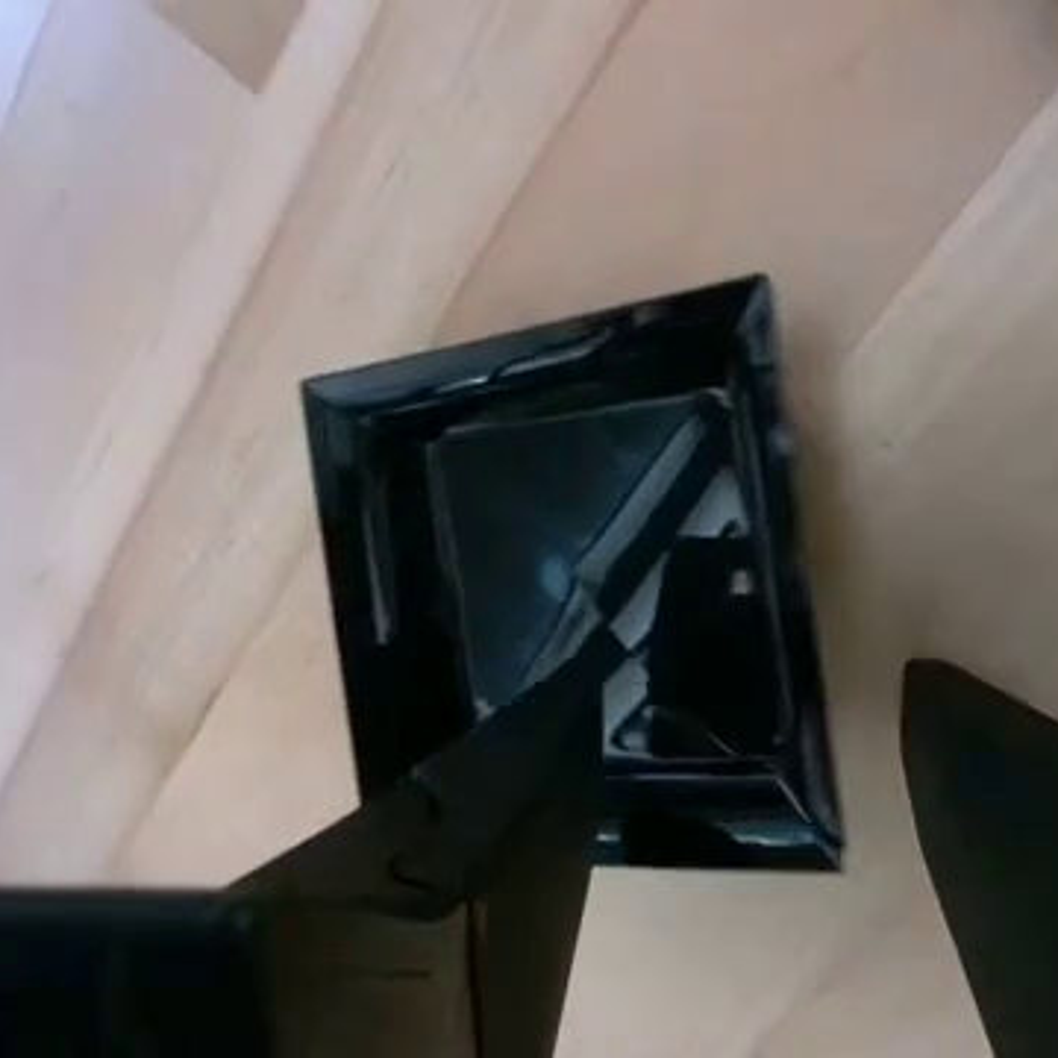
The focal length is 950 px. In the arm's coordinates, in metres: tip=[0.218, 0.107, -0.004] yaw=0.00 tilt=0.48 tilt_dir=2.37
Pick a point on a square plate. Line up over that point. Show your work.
Square plate: pixel (586, 601)
Where the gripper would land: (725, 704)
Offset right in the image: about -0.017 m
Offset up in the image: about 0.012 m
Image right, in the arm's axes = (cos(yaw), sin(yaw)) = (cos(0.00), sin(0.00)) = (1.000, 0.000)
Image up, in the arm's axes = (-sin(yaw), cos(yaw)) = (0.000, 1.000)
Move = offset right * image right + offset up * image up = -0.017 * (1.000, 0.000) + 0.012 * (0.000, 1.000) = (-0.017, 0.012) m
Target = tip + move = (0.218, 0.107) + (-0.017, 0.012) = (0.201, 0.119) m
Distance to move = sqrt((-0.017)^2 + 0.012^2) = 0.021 m
Lined up to begin with (within 0.02 m)? 0.021 >= 0.02, so no
